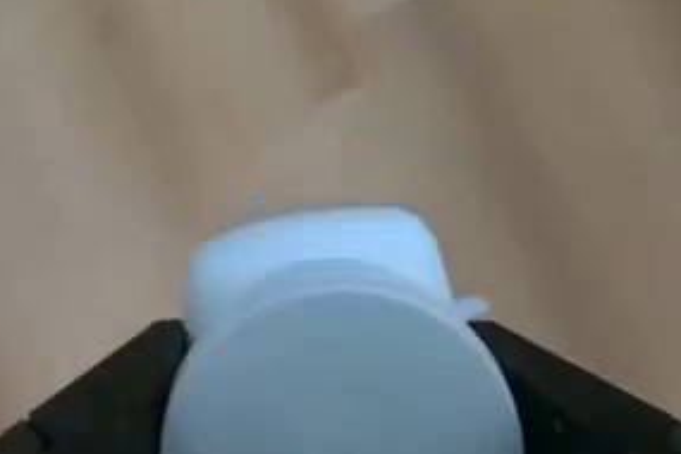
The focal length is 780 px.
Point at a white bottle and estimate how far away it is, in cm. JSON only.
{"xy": [323, 416], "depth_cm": 8.2}
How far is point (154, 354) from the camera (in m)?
0.093
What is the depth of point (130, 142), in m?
0.354
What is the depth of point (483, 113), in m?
0.335
